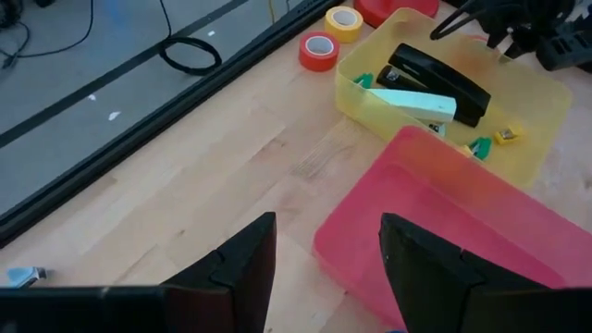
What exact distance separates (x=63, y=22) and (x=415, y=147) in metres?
2.181

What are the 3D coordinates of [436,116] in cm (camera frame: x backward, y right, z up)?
(-37.0, 17.1, 6.7)

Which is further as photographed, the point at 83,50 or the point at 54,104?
the point at 83,50

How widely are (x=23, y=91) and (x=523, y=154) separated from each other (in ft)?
6.570

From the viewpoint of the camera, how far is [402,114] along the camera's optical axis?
0.348 meters

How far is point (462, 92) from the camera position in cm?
39.1

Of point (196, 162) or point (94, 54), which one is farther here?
point (94, 54)

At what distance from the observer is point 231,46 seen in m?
1.694

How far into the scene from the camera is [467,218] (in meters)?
0.356

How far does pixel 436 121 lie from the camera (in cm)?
38.3

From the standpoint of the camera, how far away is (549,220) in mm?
297

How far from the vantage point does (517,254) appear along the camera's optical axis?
33.8cm

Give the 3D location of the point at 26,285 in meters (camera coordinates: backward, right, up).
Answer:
(-0.279, -0.255, -0.109)

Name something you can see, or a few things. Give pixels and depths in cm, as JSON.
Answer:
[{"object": "red roll", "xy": [315, 51], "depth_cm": 46.0}, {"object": "black stapler", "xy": [444, 79], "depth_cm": 39.2}, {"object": "yellow roll", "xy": [344, 21], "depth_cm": 49.6}, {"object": "pale green stapler", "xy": [413, 100], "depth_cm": 37.4}]

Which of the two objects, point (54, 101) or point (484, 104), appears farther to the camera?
point (54, 101)

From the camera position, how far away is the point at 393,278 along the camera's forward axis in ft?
0.309

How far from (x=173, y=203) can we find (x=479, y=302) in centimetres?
34.0

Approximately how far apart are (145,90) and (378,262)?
1543mm
